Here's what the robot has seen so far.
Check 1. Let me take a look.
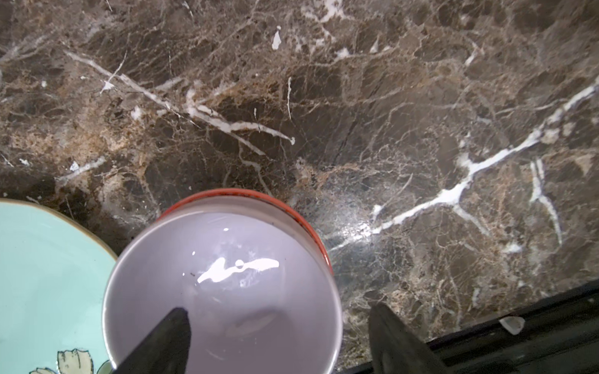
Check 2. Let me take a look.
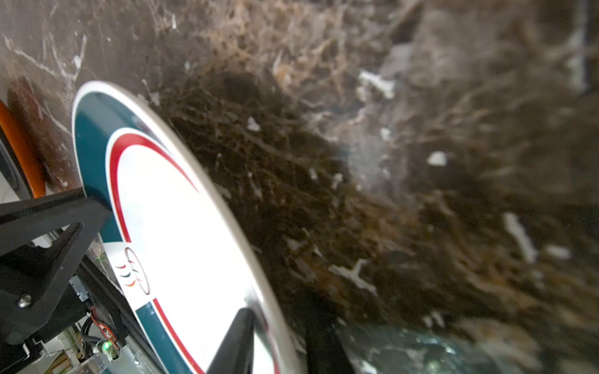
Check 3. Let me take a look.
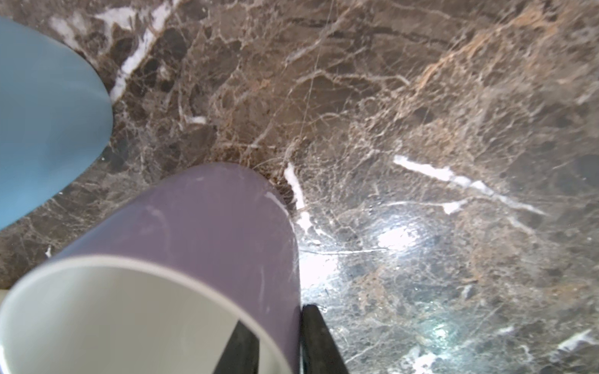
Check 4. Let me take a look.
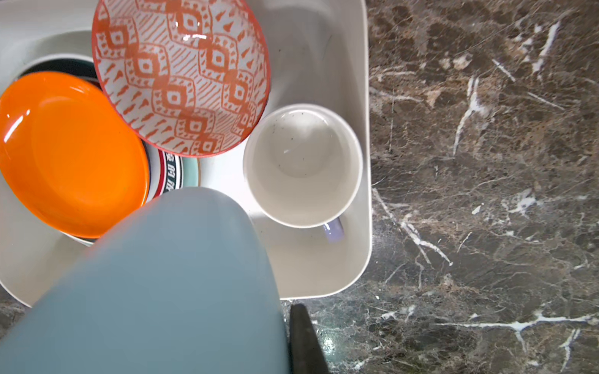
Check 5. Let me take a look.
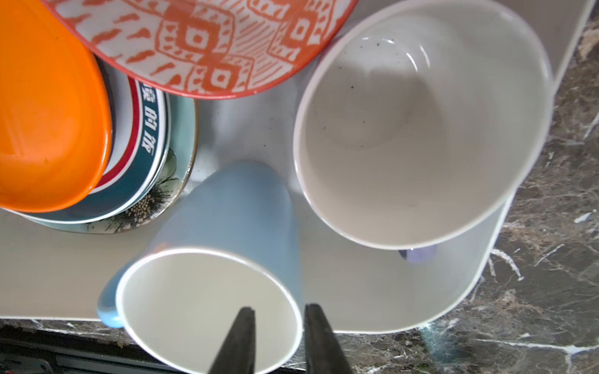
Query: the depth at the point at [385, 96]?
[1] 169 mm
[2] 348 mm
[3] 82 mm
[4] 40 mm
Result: [1]
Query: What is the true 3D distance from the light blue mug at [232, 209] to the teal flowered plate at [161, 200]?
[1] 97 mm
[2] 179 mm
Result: [1]
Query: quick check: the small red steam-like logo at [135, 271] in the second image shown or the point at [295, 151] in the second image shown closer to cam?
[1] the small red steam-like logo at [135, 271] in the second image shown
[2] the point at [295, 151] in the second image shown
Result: [2]
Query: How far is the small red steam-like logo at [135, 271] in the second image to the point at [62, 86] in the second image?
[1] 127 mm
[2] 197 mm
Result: [1]
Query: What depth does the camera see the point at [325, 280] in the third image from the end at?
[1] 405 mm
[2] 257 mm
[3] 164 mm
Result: [3]
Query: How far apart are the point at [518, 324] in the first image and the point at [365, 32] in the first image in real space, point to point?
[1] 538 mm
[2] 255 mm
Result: [2]
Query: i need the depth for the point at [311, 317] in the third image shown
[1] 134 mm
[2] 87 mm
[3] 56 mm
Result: [2]
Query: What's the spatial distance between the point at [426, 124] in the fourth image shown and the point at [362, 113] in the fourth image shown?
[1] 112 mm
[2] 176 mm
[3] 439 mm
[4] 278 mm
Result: [1]
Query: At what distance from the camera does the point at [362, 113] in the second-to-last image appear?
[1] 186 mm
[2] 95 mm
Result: [1]
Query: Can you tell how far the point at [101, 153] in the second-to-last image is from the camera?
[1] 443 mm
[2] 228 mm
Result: [2]
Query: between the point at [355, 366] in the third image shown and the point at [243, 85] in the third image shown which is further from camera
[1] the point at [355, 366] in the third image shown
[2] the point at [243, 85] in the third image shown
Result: [1]
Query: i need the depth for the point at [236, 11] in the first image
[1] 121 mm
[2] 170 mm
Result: [2]
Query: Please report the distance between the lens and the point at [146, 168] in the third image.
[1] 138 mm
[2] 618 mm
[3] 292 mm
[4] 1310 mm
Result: [1]
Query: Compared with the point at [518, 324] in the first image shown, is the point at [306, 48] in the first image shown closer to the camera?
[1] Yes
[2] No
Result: [1]
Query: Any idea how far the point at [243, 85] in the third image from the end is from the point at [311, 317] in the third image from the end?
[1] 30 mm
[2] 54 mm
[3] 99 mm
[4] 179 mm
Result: [3]
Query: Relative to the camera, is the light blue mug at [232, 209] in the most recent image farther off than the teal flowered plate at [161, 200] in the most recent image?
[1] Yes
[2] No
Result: [2]
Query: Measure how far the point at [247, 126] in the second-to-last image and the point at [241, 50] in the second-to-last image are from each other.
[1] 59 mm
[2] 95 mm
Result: [1]
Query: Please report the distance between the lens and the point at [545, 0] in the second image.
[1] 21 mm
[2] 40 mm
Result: [2]
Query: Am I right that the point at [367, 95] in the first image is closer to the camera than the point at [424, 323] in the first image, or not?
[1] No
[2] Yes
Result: [2]
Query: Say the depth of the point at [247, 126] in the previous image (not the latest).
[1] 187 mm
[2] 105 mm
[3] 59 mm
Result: [1]
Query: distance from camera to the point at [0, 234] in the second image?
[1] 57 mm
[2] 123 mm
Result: [2]
